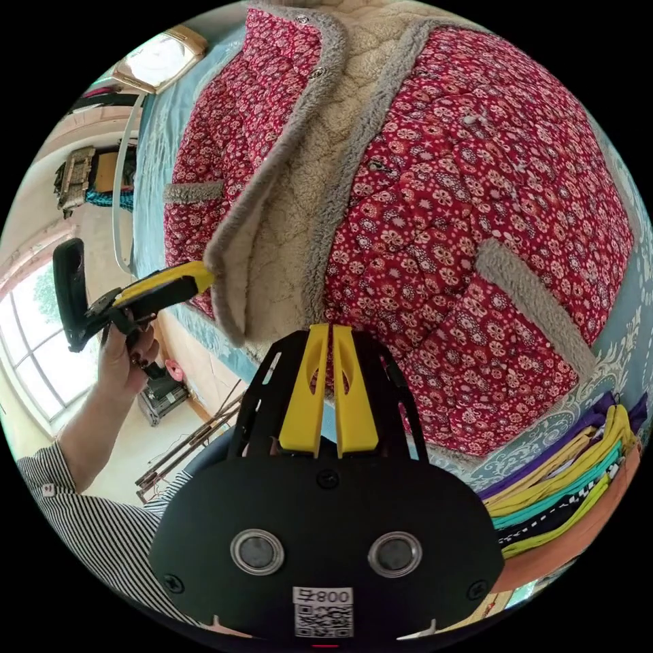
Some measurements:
Input: Let me know the depth of point (x=354, y=400).
a. 13.4cm
b. 24.3cm
c. 7.4cm
Output: c
Input: How far into the scene is point (x=403, y=203), counting from the camera?
a. 120.8cm
b. 11.5cm
c. 55.2cm
d. 25.2cm
Output: b
Input: How far away does point (x=298, y=267) sit from the point where this was shot?
a. 66.5cm
b. 17.3cm
c. 33.9cm
d. 8.8cm
Output: b
Input: Which lies at a shorter distance from the camera: point (x=431, y=306) or point (x=356, y=291)?
a. point (x=356, y=291)
b. point (x=431, y=306)
Output: b
Input: Find the depth of point (x=356, y=439).
a. 6.1cm
b. 3.0cm
Output: a
Input: distance from point (x=356, y=439) to point (x=403, y=203)?
a. 49.4cm
b. 14.9cm
c. 27.1cm
Output: b
